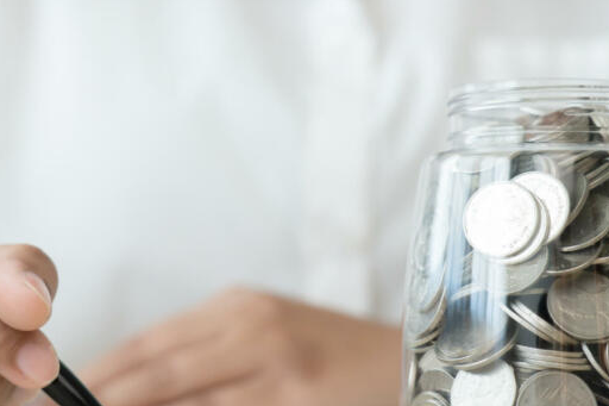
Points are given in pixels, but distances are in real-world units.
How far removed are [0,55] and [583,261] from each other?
27.8 inches

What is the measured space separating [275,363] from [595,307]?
336mm

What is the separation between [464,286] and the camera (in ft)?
1.31

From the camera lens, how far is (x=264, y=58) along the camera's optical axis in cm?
97

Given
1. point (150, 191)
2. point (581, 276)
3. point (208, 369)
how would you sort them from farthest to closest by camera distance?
1. point (150, 191)
2. point (208, 369)
3. point (581, 276)

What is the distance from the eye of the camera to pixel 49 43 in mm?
985

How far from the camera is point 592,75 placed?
0.99 meters

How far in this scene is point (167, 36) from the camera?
3.21 ft

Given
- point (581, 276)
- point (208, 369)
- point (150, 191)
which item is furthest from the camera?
point (150, 191)

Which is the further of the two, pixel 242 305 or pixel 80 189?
pixel 80 189

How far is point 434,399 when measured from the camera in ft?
1.34

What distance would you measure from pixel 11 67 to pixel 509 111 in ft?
2.14

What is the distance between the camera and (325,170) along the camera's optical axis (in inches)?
37.3

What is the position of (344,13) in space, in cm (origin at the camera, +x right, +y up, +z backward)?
(3, 16, -95)

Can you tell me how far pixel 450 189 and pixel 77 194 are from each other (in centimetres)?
58

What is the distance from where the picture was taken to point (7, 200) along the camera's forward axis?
983 mm

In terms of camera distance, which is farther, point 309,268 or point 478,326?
point 309,268

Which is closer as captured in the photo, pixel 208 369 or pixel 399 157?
pixel 208 369

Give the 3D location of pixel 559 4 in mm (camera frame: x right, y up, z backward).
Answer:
(223, 174, -1016)

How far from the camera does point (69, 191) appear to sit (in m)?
0.95

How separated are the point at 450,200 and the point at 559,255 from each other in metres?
0.05

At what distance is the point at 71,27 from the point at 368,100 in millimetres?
260

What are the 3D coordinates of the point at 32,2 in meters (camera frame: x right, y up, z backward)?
(-0.24, 0.18, -1.00)
